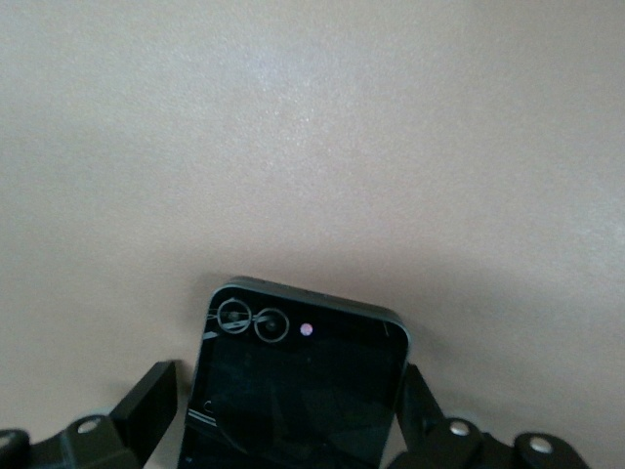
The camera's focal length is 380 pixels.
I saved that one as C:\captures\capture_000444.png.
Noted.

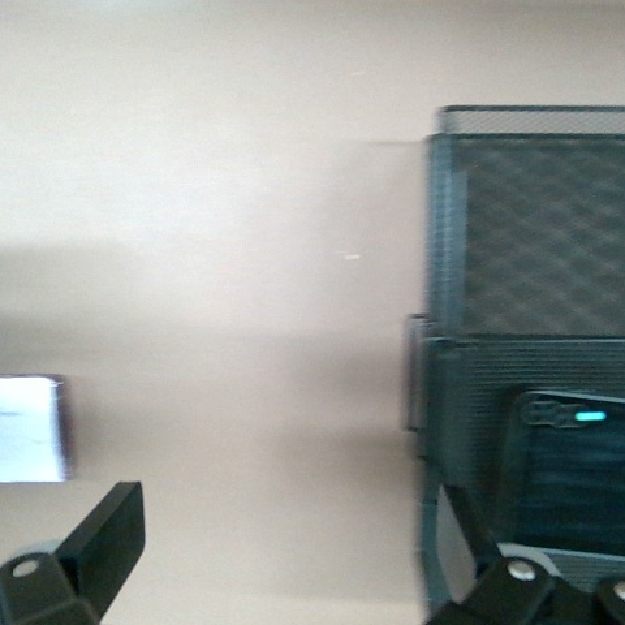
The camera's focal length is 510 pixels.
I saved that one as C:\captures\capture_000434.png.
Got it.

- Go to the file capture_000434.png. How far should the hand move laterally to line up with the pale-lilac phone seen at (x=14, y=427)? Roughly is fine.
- Left: 24 cm
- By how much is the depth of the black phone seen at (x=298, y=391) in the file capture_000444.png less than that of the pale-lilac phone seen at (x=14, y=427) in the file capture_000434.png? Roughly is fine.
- 26 cm
